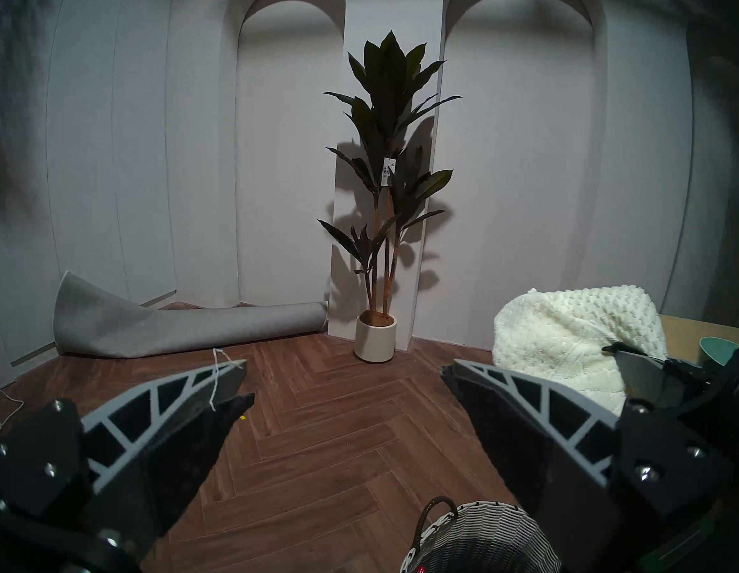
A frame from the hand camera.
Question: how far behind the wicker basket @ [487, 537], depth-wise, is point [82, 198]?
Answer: 0.76 m

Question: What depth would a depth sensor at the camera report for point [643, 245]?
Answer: 1.33 m

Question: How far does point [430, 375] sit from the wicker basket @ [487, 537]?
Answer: 1.00 m

